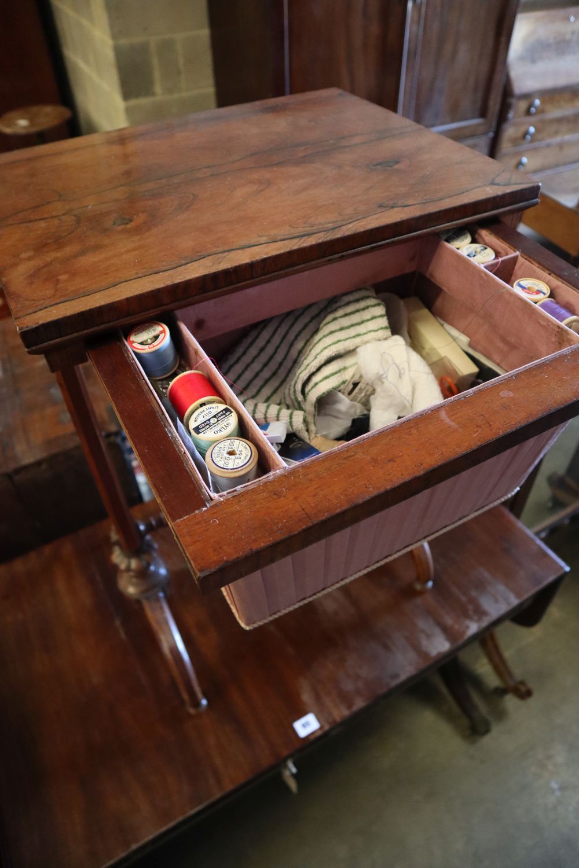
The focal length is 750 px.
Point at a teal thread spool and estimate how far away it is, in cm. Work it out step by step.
Pixel: (212, 425)
Endpoints: (192, 439), (234, 409)
Size in pixels = sqrt((234 - 192)**2 + (439 - 409)**2) = 52 px
Real size ~ 4.3 cm
Depth = focal length * real size / size in pixels = 750 * 4.3 / 52 = 62.0 cm
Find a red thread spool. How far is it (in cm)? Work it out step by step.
Pixel: (191, 393)
Endpoints: (169, 400), (213, 386)
Size in pixels = sqrt((213 - 169)**2 + (400 - 386)**2) = 46 px
Real size ~ 4.1 cm
Depth = focal length * real size / size in pixels = 750 * 4.1 / 46 = 66.8 cm
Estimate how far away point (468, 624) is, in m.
1.10
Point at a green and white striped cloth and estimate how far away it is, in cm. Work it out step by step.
Pixel: (306, 359)
Endpoints: (243, 402), (382, 303)
Size in pixels = sqrt((382 - 243)**2 + (402 - 303)**2) = 171 px
Real size ~ 19.5 cm
Depth = focal length * real size / size in pixels = 750 * 19.5 / 171 = 85.5 cm
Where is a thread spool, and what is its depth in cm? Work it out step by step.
Pixel: (154, 349)
Endpoints: (142, 324), (168, 374)
Size in pixels = sqrt((168 - 142)**2 + (374 - 324)**2) = 56 px
Real size ~ 5.1 cm
Depth = focal length * real size / size in pixels = 750 * 5.1 / 56 = 68.3 cm
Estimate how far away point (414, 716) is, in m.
1.32
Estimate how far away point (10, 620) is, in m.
1.11
